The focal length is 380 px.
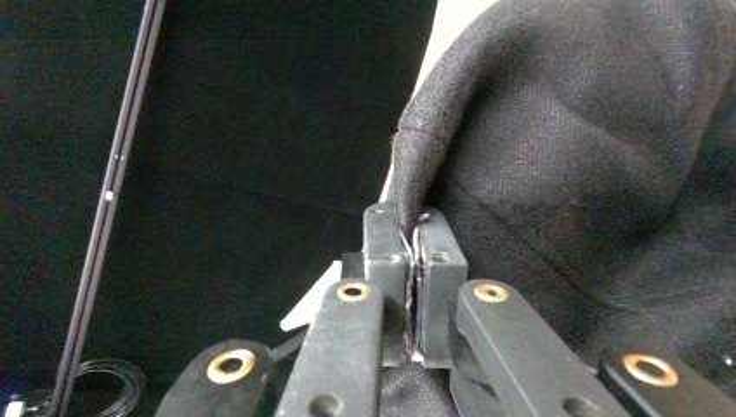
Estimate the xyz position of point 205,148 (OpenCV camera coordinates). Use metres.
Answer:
(-0.480, -0.177, 1.119)

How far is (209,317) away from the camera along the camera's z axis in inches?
51.44

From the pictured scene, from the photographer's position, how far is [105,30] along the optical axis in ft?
3.00

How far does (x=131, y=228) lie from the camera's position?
1.10 m

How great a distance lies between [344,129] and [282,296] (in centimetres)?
64.8

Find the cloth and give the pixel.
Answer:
(591, 157)

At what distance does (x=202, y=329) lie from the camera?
131.4cm

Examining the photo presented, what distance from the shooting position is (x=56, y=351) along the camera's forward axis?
1118 mm

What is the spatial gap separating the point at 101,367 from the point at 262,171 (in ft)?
2.67

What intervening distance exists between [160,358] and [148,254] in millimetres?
402

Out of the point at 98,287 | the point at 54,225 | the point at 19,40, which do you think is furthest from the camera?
the point at 98,287

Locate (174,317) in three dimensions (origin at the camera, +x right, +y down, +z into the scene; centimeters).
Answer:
(-64.6, 36.5, 125.8)

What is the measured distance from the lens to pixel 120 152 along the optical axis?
0.99 m

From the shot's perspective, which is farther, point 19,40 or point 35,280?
point 35,280

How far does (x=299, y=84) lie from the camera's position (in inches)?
45.96

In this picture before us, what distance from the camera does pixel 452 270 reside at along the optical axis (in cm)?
8.1

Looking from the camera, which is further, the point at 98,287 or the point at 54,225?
the point at 98,287

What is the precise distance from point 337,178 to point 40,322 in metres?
0.97
